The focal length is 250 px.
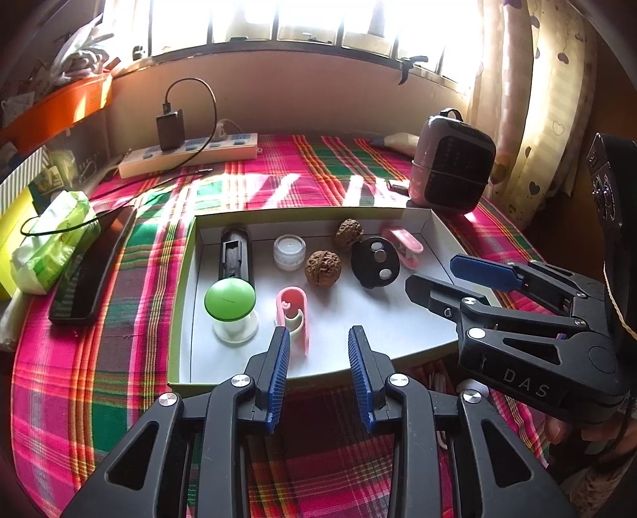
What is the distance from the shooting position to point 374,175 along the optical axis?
0.369 m

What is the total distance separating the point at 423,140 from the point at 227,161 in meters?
0.287

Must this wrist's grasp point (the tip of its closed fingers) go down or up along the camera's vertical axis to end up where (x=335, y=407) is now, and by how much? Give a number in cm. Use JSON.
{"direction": "down", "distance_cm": 5.1}

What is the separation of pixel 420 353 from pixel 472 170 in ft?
0.855

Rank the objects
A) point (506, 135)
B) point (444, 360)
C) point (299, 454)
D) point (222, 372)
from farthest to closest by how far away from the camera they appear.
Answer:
point (506, 135) → point (444, 360) → point (222, 372) → point (299, 454)

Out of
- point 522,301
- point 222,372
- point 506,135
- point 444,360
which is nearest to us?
point 222,372

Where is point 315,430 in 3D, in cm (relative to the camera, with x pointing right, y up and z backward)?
(-0.2, -9.6, -12.6)

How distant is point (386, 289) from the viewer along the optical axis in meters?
0.205

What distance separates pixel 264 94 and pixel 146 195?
33.0 centimetres

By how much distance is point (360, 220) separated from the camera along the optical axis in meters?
0.235

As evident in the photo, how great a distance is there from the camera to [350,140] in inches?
19.01

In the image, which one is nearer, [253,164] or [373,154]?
[253,164]

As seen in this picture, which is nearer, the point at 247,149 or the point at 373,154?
the point at 247,149

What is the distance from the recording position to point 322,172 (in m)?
0.349

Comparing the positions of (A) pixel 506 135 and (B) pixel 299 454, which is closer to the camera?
(B) pixel 299 454

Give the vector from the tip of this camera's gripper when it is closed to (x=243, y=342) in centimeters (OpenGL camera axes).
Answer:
(-5.1, -1.4, -2.7)

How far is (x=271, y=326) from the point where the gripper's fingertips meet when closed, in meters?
0.051

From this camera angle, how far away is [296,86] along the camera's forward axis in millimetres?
414

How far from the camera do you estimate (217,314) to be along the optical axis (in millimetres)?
135

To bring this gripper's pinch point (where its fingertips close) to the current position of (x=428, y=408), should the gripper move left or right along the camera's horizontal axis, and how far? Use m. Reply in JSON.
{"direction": "right", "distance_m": 0.035}

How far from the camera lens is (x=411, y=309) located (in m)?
0.193

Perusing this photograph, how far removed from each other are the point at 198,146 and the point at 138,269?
0.252m

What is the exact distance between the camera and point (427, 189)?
0.284m

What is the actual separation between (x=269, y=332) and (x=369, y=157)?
38.7 centimetres

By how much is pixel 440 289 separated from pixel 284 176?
10.42 inches

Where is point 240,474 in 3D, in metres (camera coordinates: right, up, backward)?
(-0.020, -0.052, -0.044)

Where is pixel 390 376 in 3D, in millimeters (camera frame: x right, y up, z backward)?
(26, -37, -79)
